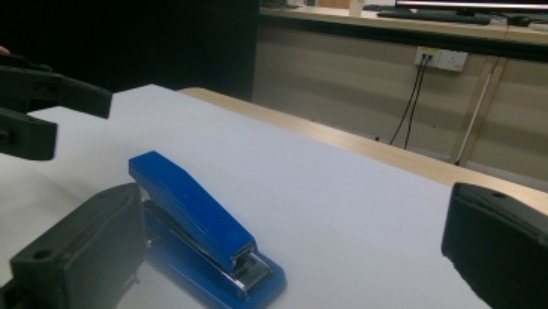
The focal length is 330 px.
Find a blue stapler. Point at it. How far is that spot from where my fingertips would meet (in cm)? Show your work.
Where the fingertips would meet: pixel (288, 192), depth ≈ 11.2 cm
Blue stapler: pixel (204, 252), depth ≈ 20.6 cm
Ahead = object depth - fingertip depth = 20.6 - 11.2 = 9.4 cm
Right of the fingertips ≈ -4.6 cm
Down from the fingertips ≈ 4.4 cm
Straight-line distance = √(ahead² + right² + down²) = √(9.4² + (-4.6)² + 4.4²) = 11.4 cm
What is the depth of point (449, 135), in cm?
133.8
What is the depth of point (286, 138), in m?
0.42
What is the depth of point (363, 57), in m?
1.40
